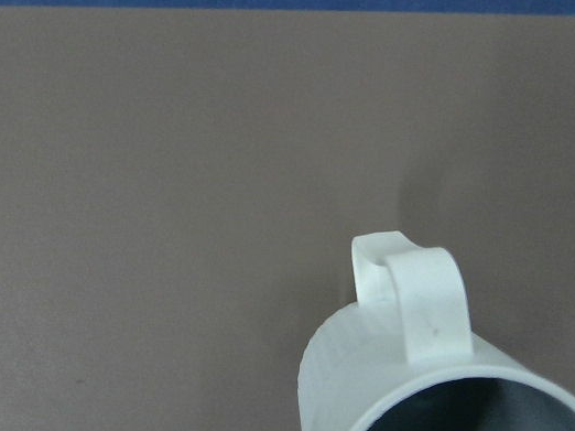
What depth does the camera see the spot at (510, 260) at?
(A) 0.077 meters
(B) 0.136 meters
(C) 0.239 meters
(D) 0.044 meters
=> C
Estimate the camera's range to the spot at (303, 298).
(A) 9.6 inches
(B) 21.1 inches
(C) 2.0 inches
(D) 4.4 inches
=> A
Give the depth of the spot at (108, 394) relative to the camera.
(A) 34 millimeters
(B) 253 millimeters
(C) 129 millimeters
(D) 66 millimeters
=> B
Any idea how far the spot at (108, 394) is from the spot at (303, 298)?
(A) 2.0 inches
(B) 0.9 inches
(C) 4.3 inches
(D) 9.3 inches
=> C
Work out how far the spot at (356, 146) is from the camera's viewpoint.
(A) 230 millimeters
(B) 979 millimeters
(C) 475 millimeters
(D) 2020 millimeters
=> A
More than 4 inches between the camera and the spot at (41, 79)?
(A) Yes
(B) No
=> A
